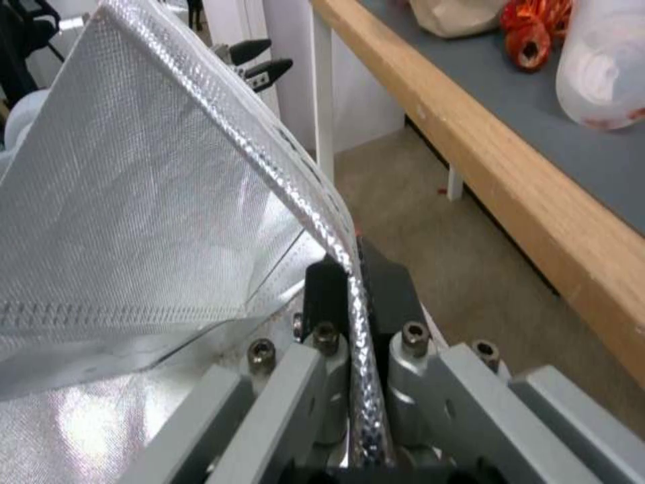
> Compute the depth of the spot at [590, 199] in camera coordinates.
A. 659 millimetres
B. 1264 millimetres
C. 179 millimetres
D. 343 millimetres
C
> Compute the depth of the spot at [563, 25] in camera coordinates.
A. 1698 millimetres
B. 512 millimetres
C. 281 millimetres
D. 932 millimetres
C
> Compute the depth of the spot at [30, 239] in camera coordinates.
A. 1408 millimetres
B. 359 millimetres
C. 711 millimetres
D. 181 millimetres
D
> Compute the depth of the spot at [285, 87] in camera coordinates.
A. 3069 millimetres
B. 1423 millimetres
B
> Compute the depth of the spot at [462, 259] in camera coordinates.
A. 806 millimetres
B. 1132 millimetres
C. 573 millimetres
B
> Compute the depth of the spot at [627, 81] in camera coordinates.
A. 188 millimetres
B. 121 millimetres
A
